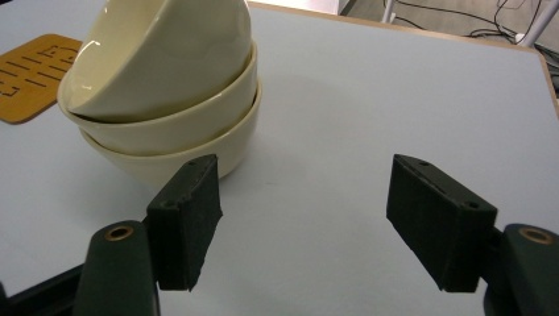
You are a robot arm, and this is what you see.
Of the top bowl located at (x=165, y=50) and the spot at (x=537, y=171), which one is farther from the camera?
The spot at (x=537, y=171) is farther.
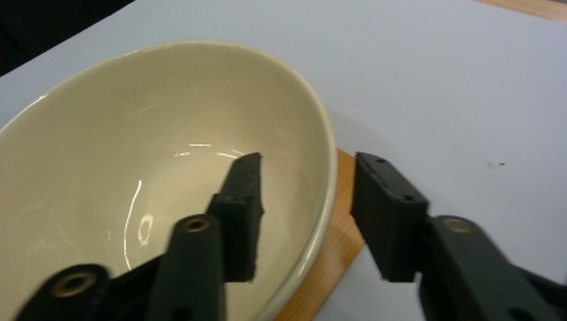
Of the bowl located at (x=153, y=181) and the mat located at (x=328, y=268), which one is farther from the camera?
The bowl is farther.
